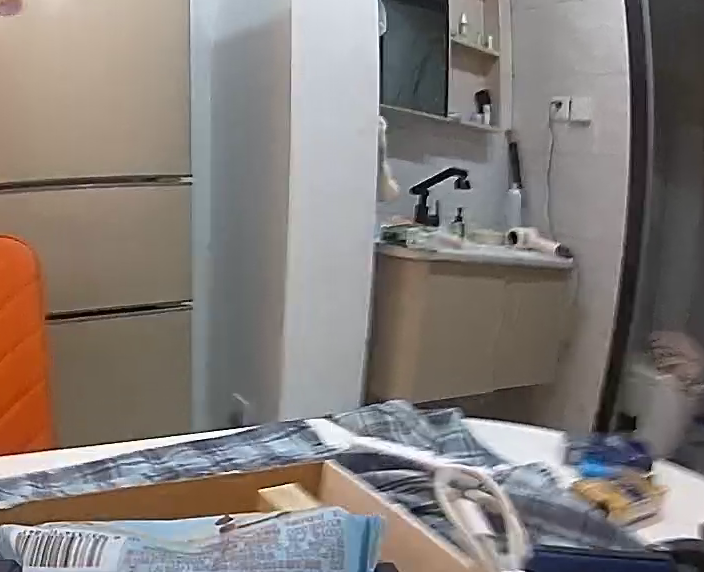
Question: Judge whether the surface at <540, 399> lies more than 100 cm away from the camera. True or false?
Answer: True

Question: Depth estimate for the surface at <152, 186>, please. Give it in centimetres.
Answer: 109.7 cm

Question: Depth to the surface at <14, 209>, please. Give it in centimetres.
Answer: 95.3 cm

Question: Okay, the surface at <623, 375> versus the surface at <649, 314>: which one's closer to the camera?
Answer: The surface at <623, 375>

